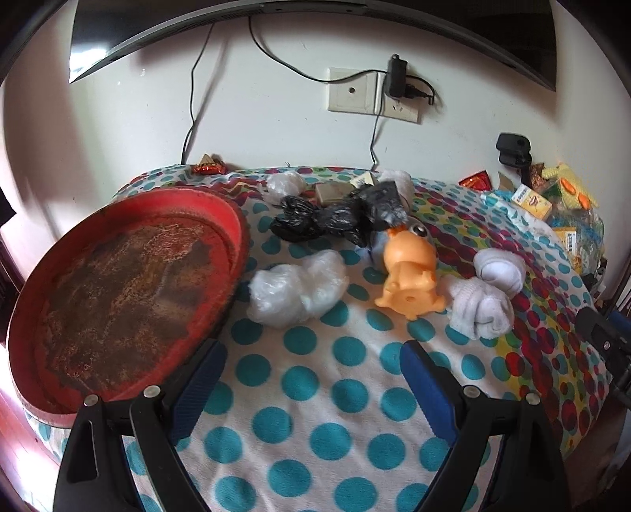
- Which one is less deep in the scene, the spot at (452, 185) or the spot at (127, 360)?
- The spot at (127, 360), I think.
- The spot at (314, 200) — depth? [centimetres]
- I'd say 33.7 cm.
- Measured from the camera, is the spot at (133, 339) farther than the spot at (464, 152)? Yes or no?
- no
